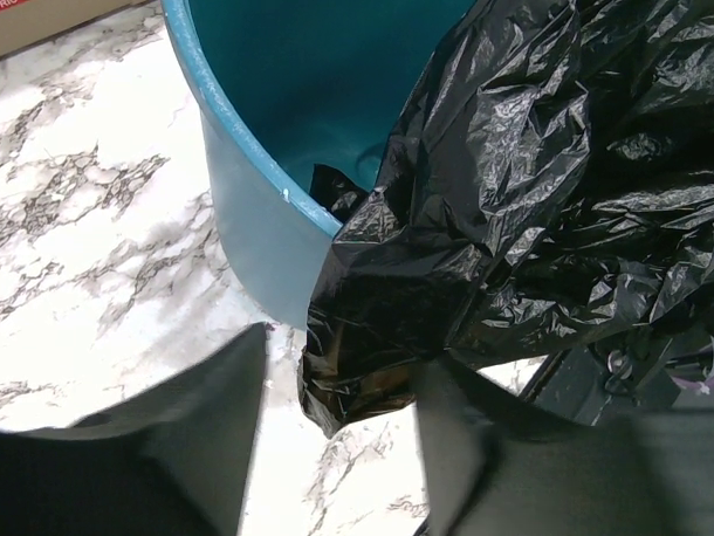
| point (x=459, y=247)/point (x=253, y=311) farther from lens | point (x=253, y=311) |
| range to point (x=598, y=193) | 18cm |
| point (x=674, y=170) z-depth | 18cm |
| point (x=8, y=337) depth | 33cm |
